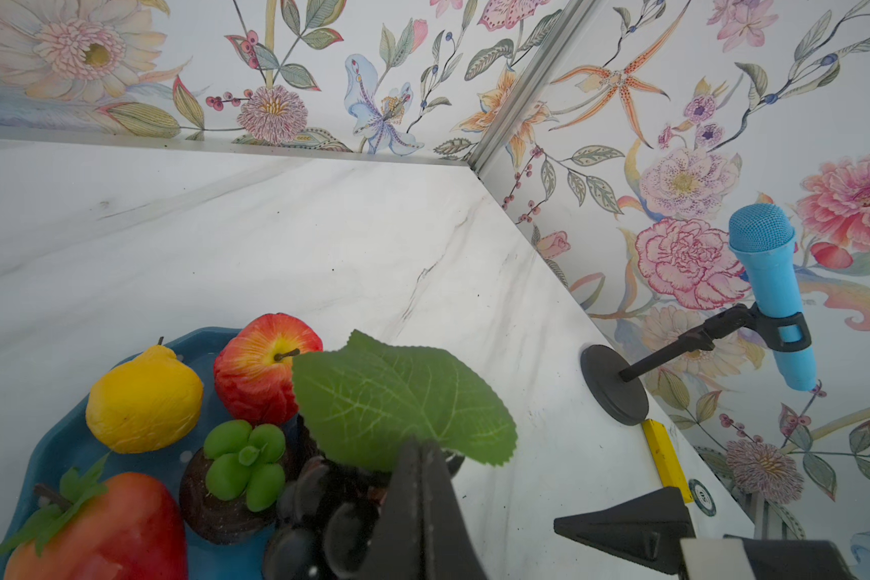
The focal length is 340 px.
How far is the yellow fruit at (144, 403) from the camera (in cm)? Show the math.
Actual size ≈ 5.2 cm
Endpoints: (122, 363), (168, 446)
Size in the image = √((168 - 122)² + (446 - 363)²) = 95 px
Depth = focal length × actual size / size in the image = 340 × 5.2 / 95 = 18.6 cm
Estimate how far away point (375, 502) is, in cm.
11.2
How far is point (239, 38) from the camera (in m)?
0.375
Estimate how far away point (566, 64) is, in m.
0.648
